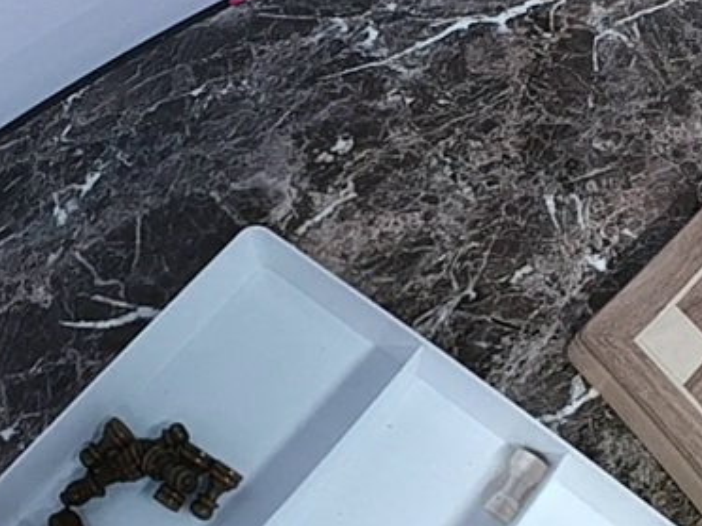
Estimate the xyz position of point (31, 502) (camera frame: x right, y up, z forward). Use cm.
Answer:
(-15.1, -11.6, 26.9)

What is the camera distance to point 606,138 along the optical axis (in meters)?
0.391

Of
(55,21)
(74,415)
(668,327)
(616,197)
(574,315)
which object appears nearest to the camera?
(74,415)

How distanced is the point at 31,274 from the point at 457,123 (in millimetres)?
274

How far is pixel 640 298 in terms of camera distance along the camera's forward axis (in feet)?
0.999

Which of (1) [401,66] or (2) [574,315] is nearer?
(2) [574,315]

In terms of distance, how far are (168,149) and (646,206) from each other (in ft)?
0.967

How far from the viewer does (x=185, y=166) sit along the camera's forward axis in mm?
384

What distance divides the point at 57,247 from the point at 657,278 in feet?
1.096

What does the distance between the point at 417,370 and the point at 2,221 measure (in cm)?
27.1

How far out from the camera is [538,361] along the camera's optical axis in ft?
1.034

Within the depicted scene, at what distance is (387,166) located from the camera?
38.0cm

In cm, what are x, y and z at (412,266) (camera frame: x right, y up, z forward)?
(3.3, -0.2, 34.4)

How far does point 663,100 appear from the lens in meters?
0.409

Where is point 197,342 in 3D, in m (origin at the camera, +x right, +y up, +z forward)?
(-0.077, -0.040, 0.318)

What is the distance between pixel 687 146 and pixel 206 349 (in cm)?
32.9

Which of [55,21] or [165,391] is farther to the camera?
[55,21]

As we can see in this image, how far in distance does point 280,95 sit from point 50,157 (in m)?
0.158

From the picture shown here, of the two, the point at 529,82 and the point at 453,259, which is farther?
the point at 529,82

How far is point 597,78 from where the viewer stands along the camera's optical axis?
420 millimetres

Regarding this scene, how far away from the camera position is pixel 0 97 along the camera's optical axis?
41.6 centimetres

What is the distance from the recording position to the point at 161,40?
471 mm

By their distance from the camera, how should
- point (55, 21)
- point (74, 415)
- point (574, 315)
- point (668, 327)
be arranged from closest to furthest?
point (74, 415) < point (668, 327) < point (574, 315) < point (55, 21)
